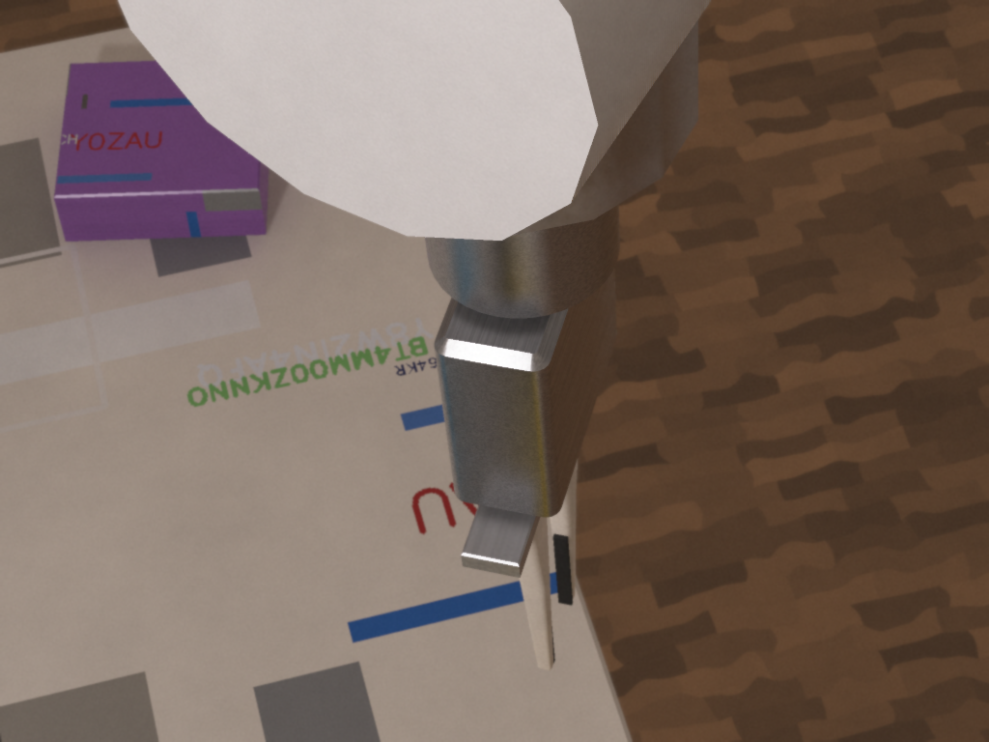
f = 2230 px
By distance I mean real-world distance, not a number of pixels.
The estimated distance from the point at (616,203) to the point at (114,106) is 51.4 centimetres.
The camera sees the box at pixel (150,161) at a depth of 91.9 centimetres.
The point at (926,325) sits 207.5 centimetres from the camera.
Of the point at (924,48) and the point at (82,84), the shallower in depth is the point at (82,84).
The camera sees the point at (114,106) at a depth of 93.8 centimetres.
